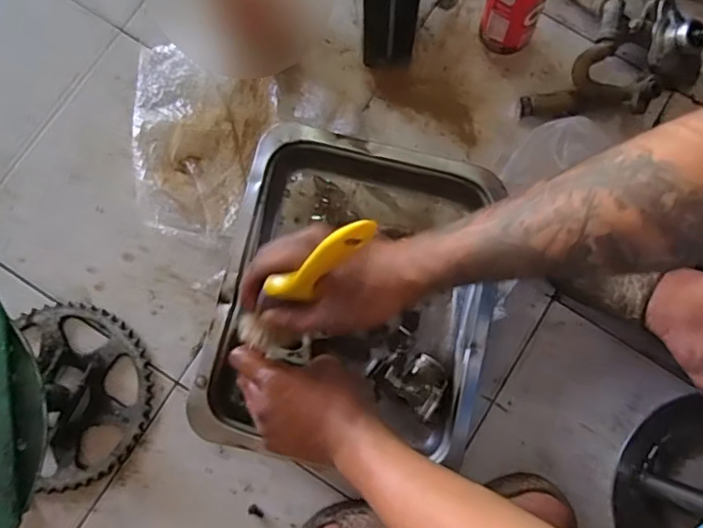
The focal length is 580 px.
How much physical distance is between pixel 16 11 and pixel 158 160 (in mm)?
279

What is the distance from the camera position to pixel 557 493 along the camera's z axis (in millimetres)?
578

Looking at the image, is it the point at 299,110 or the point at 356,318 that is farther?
the point at 299,110

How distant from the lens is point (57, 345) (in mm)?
640

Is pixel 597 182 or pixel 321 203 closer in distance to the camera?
pixel 597 182

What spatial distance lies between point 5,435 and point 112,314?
0.274 m

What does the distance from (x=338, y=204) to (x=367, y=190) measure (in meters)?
0.036

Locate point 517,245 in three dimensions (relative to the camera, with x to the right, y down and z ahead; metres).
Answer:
(0.109, -0.012, 0.374)

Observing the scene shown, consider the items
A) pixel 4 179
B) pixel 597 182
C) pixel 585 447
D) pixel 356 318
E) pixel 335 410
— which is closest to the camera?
pixel 597 182

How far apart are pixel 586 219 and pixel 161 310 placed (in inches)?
18.59

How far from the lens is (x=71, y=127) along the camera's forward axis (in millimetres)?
689

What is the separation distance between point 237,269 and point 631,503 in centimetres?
47.9

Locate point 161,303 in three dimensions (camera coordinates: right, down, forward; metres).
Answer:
(-0.209, 0.043, 0.650)

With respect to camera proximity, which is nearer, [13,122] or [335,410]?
[335,410]

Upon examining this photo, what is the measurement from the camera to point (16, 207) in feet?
2.207

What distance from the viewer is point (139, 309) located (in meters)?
0.651

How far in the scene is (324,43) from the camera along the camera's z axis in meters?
0.693

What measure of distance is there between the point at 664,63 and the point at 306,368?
52.5cm

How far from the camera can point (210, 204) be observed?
64.9cm

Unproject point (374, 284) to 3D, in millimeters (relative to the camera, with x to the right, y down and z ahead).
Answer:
(17, 15, 425)

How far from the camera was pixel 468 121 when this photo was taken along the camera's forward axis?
0.668 m

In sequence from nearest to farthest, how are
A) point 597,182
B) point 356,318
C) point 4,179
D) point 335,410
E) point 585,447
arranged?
point 597,182, point 356,318, point 335,410, point 585,447, point 4,179

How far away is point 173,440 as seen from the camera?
62.7cm
